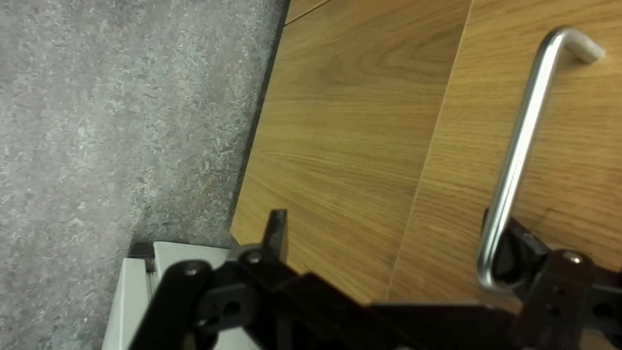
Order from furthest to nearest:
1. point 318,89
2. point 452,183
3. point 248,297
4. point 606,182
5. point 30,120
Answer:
point 30,120 > point 318,89 > point 452,183 > point 606,182 > point 248,297

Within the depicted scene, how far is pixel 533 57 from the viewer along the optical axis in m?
0.22

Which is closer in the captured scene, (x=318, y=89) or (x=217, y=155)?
(x=318, y=89)

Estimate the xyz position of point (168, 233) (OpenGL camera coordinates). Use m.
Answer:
(-0.318, -0.127, -0.789)

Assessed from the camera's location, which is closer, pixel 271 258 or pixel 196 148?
pixel 271 258

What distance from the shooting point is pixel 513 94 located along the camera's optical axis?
0.23 metres

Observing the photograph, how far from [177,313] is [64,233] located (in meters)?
0.78

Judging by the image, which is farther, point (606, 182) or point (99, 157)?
point (99, 157)

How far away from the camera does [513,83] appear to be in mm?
233

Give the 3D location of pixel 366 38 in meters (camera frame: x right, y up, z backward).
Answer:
(0.066, 0.167, -0.434)

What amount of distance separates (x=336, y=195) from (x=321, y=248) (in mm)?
66

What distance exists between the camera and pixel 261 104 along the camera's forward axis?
838 mm

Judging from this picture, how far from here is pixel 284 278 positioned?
10.0cm

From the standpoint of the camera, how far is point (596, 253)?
17.2 centimetres

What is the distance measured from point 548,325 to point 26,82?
840 mm

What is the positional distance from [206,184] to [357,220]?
0.52 meters

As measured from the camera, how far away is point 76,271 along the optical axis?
2.402 ft

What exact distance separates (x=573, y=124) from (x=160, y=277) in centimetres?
62.7

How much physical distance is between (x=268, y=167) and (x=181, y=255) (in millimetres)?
267

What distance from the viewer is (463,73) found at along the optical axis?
280 millimetres

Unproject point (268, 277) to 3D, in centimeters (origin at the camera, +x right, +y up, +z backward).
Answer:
(-1.3, -3.0, -10.4)

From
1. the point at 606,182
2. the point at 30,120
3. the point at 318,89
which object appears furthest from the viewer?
the point at 30,120

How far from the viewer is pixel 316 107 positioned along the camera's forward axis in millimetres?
515
